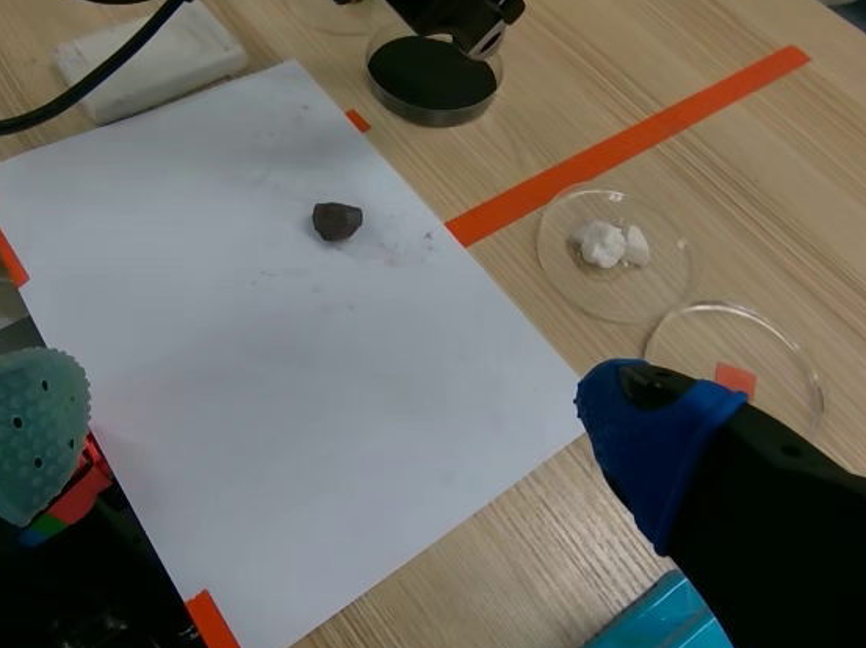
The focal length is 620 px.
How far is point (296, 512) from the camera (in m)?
0.275
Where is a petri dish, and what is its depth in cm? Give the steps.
Location: (625, 293)
Endpoints: (539, 231), (693, 282)
Size in pixels = √((693 - 539)² + (282 - 231)²) = 162 px
Physical size ≈ 9.3 cm
Distance = focal length · physical size / size in pixels = 620 · 9.3 / 162 = 35.6 cm
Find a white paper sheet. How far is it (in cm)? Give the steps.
Location: (312, 406)
Endpoints: (97, 435), (441, 224)
Size in pixels = √((441 - 97)² + (435 - 224)²) = 404 px
Physical size ≈ 21.1 cm
Distance = focal length · physical size / size in pixels = 620 · 21.1 / 404 = 32.4 cm
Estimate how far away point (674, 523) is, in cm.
9.5
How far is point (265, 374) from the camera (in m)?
0.303
